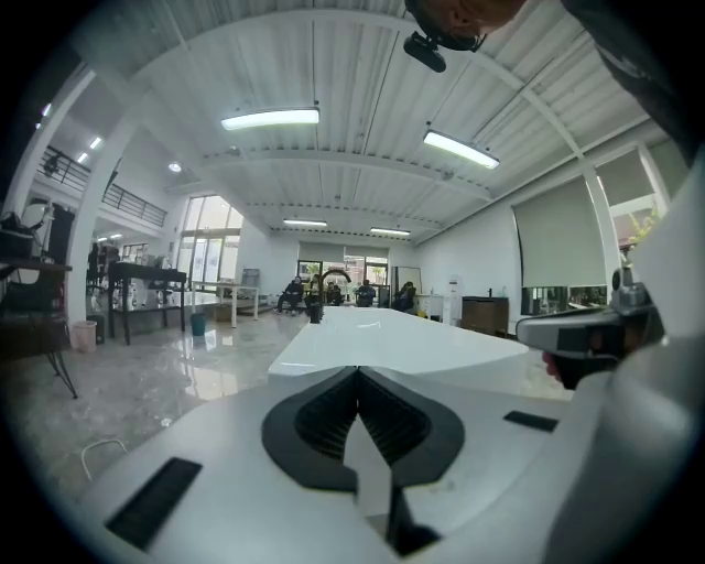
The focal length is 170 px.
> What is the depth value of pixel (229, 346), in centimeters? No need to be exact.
178 cm or so.
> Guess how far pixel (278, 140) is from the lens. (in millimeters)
About 2058 mm.
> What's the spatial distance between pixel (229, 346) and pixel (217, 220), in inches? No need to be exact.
261 in or so.
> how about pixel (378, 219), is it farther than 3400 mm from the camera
Yes
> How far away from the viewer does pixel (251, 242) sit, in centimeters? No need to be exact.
Roughly 537 cm.
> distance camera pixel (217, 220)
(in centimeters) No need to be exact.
The depth is 562 cm.
